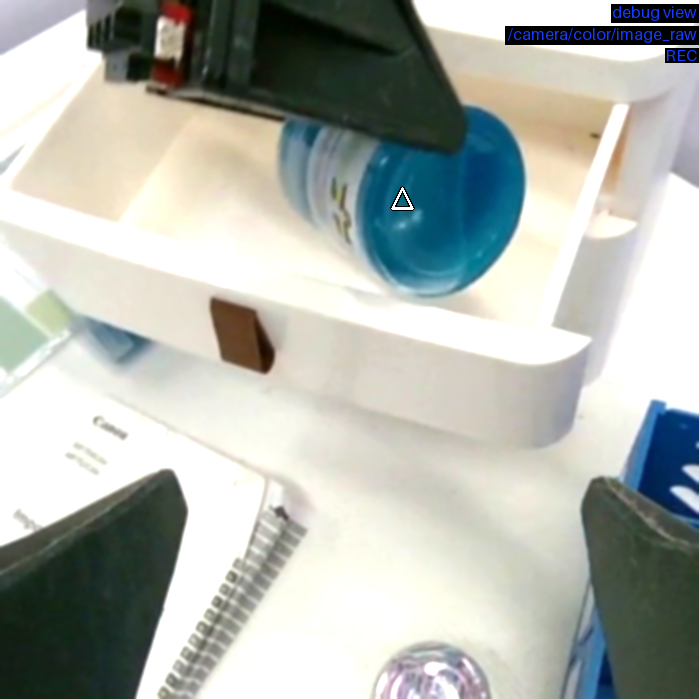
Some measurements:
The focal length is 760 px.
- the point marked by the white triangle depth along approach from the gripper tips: 12.1 cm
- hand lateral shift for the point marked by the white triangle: 0.2 cm right
